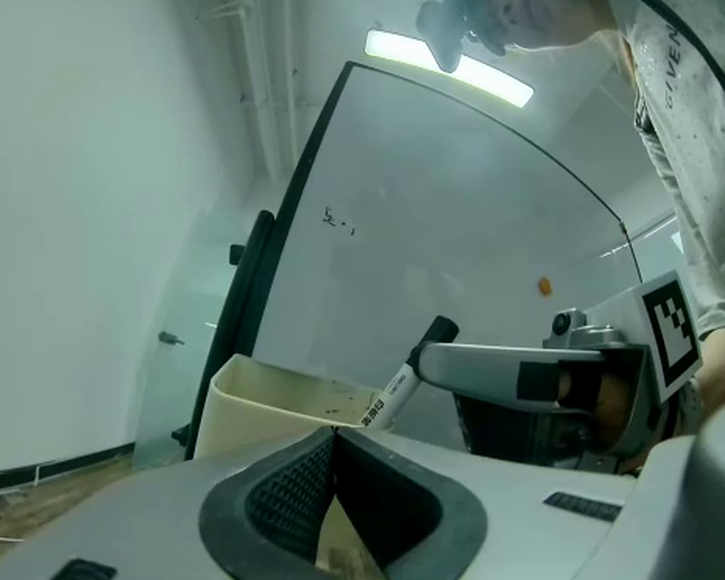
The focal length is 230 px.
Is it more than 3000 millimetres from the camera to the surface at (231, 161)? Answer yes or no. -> no
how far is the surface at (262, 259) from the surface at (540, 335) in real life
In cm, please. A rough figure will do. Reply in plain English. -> The surface at (540, 335) and the surface at (262, 259) are 43 centimetres apart.
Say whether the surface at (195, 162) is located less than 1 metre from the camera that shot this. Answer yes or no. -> no
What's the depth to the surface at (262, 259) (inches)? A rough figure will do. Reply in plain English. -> Measured from the camera, the surface at (262, 259) is 10 inches away.
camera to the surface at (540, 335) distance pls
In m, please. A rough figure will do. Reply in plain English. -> The surface at (540, 335) is at a depth of 0.34 metres.
